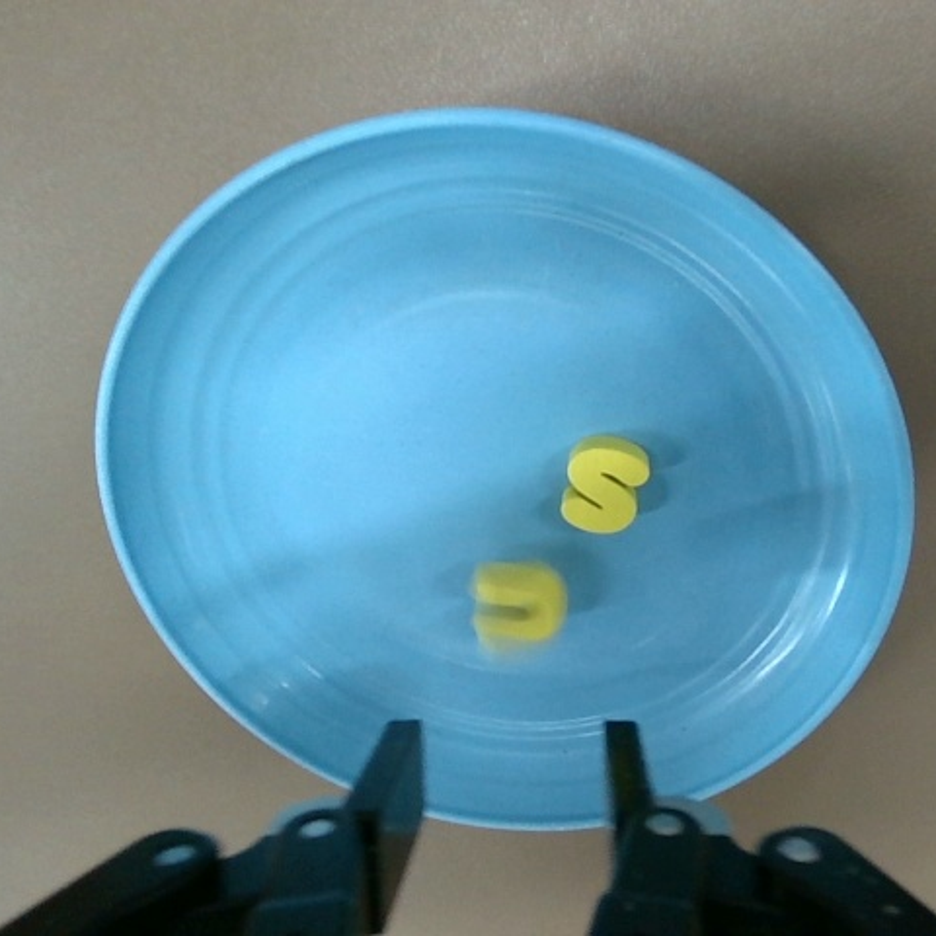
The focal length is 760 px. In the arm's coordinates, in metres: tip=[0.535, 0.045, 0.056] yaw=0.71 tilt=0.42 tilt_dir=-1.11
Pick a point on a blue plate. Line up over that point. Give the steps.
Blue plate: at (318, 351)
Going straight down, the gripper lands at: (539, 613)
Error right in the image ~ -0.054 m
Error up in the image ~ 0.073 m
Image right, in the arm's axes = (cos(yaw), sin(yaw)) = (cos(0.71), sin(0.71)) = (0.758, 0.652)
Image up, in the arm's axes = (-sin(yaw), cos(yaw)) = (-0.652, 0.758)
Move = error right * image right + error up * image up = -0.054 * (0.758, 0.652) + 0.073 * (-0.652, 0.758) = (-0.089, 0.020) m
Target = tip + move = (0.535, 0.045) + (-0.089, 0.020) = (0.446, 0.065) m
Distance to move = sqrt((-0.089)**2 + 0.020**2) = 0.091 m
Lined up before moving (within 0.02 m)? 0.091 >= 0.02, so no
